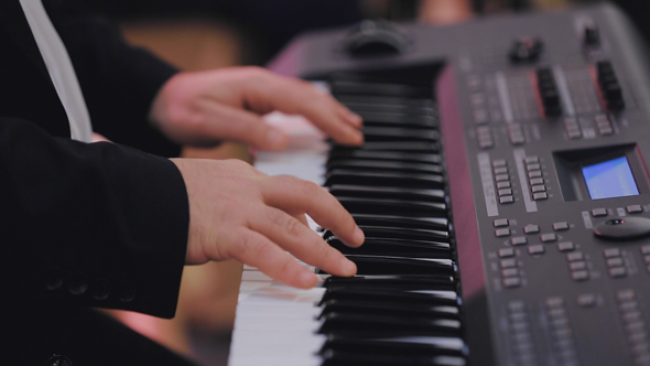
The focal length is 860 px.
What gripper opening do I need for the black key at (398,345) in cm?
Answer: Maybe 1.0 centimeters.
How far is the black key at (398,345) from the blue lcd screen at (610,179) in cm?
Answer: ~18.7 centimeters
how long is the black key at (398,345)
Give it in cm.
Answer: Maybe 8.6 centimeters.
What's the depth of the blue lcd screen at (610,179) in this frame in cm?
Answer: Looks like 57.6 centimeters.
